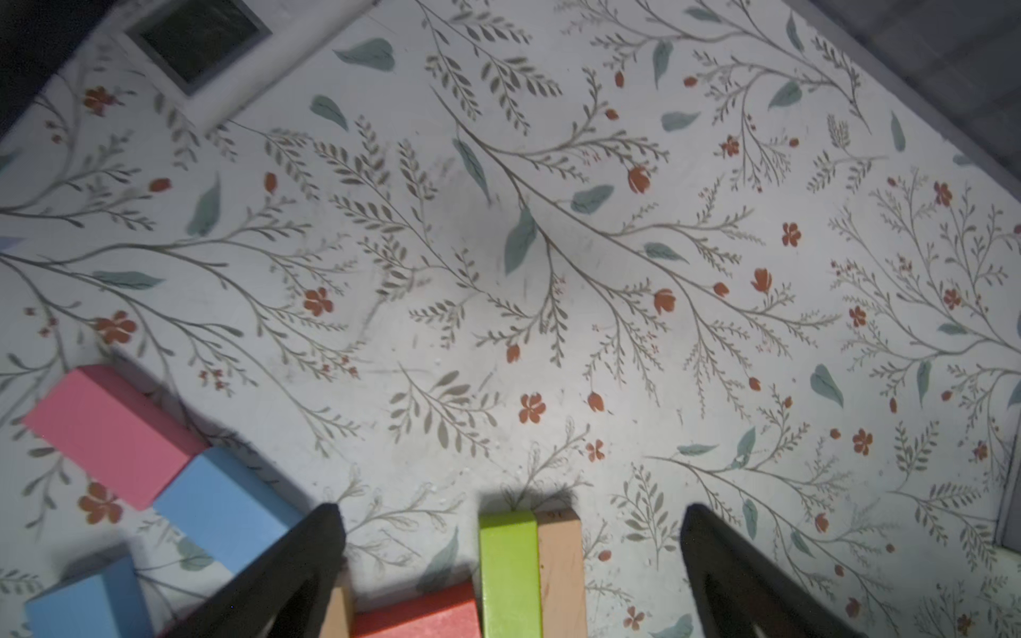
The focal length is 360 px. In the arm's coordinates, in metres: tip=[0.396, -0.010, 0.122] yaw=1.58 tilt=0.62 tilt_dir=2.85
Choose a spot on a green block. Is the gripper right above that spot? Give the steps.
Green block: at (508, 535)
Where the gripper would land: (470, 439)
Gap right in the image ≈ 0.019 m
Gap up in the image ≈ -0.042 m
Image right, in the arm's axes = (cos(yaw), sin(yaw)) = (cos(1.58), sin(1.58)) = (-0.009, 1.000)
Image up, in the arm's axes = (-sin(yaw), cos(yaw)) = (-1.000, -0.009)
Move = gap right × image right + gap up × image up = 0.019 × (-0.009, 1.000) + (-0.042) × (-1.000, -0.009) = (0.042, 0.019) m
Goal = tip + move = (0.396, -0.010) + (0.042, 0.019) = (0.438, 0.009) m
Distance to move = √(0.042² + 0.019²) = 0.046 m
Lined up (within 0.02 m)? 0.046 ≥ 0.02, so no
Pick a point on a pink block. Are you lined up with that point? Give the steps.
Pink block: at (97, 419)
Where the gripper would land: (470, 439)
Gap right in the image ≈ -0.163 m
Gap up in the image ≈ 0.016 m
Image right, in the arm's axes = (cos(yaw), sin(yaw)) = (cos(1.58), sin(1.58)) = (-0.009, 1.000)
Image up, in the arm's axes = (-sin(yaw), cos(yaw)) = (-1.000, -0.009)
Move = gap right × image right + gap up × image up = -0.163 × (-0.009, 1.000) + 0.016 × (-1.000, -0.009) = (-0.015, -0.163) m
Goal = tip + move = (0.396, -0.010) + (-0.015, -0.163) = (0.381, -0.173) m
Distance to move = √((-0.015)² + (-0.163)²) = 0.164 m
Lined up (within 0.02 m)? 0.164 ≥ 0.02, so no
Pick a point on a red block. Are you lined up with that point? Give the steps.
Red block: at (441, 614)
Where the gripper would land: (470, 439)
Gap right in the image ≈ -0.014 m
Gap up in the image ≈ -0.075 m
Image right, in the arm's axes = (cos(yaw), sin(yaw)) = (cos(1.58), sin(1.58)) = (-0.009, 1.000)
Image up, in the arm's axes = (-sin(yaw), cos(yaw)) = (-1.000, -0.009)
Move = gap right × image right + gap up × image up = -0.014 × (-0.009, 1.000) + (-0.075) × (-1.000, -0.009) = (0.075, -0.013) m
Goal = tip + move = (0.396, -0.010) + (0.075, -0.013) = (0.471, -0.023) m
Distance to move = √(0.075² + (-0.013)²) = 0.076 m
Lined up (within 0.02 m)? 0.076 ≥ 0.02, so no
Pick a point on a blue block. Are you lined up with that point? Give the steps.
Blue block: at (218, 501)
Where the gripper would land: (470, 439)
Gap right in the image ≈ -0.114 m
Gap up in the image ≈ -0.019 m
Image right, in the arm's axes = (cos(yaw), sin(yaw)) = (cos(1.58), sin(1.58)) = (-0.009, 1.000)
Image up, in the arm's axes = (-sin(yaw), cos(yaw)) = (-1.000, -0.009)
Move = gap right × image right + gap up × image up = -0.114 × (-0.009, 1.000) + (-0.019) × (-1.000, -0.009) = (0.020, -0.114) m
Goal = tip + move = (0.396, -0.010) + (0.020, -0.114) = (0.416, -0.124) m
Distance to move = √(0.020² + (-0.114)²) = 0.116 m
Lined up (within 0.02 m)? 0.116 ≥ 0.02, so no
